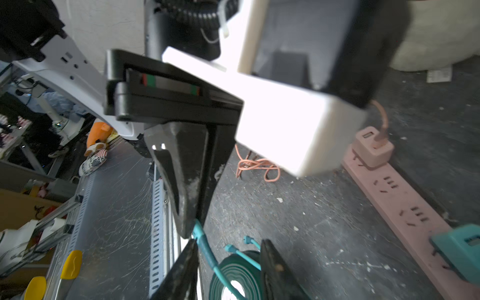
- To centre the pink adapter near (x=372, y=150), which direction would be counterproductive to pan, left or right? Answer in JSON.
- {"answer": "left"}
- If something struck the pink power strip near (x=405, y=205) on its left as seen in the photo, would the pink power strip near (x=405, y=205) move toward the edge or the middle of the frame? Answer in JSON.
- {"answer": "the edge"}
